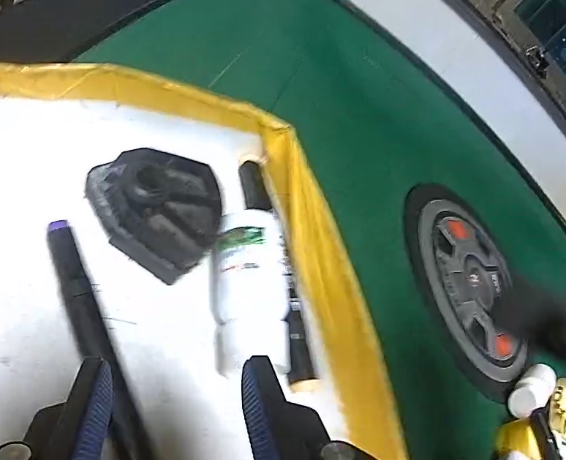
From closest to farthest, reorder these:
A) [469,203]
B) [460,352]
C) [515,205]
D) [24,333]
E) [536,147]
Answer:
1. [24,333]
2. [460,352]
3. [469,203]
4. [515,205]
5. [536,147]

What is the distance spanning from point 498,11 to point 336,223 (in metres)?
1.306

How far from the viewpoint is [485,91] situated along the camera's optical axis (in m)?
1.294

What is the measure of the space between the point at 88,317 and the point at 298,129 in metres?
0.234

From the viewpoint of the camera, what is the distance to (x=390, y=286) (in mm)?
311

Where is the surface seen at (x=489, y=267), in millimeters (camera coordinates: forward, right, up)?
(436, 218, -35)

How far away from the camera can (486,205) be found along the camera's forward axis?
1.726ft

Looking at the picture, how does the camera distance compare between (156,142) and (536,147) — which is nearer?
(156,142)

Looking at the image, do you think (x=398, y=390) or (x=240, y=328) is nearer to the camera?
(x=240, y=328)

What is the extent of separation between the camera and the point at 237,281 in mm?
196

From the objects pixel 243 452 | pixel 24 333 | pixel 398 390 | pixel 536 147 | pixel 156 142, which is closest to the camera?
pixel 24 333

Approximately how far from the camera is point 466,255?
1.349 feet

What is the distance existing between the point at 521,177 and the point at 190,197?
2.323ft

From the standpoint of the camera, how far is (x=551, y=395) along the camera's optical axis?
0.338 meters

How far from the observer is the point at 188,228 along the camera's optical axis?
19.9 centimetres

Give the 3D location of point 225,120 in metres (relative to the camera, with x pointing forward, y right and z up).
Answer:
(0.236, -0.029, 0.059)

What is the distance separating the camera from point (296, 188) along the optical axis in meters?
0.247

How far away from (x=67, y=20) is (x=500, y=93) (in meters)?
1.369

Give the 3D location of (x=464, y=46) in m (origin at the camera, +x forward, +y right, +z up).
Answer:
(1.219, 0.578, 0.547)

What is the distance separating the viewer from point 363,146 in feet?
1.297

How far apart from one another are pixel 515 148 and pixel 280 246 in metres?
1.465

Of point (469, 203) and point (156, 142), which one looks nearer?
point (156, 142)

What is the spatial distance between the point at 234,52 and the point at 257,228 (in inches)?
8.28
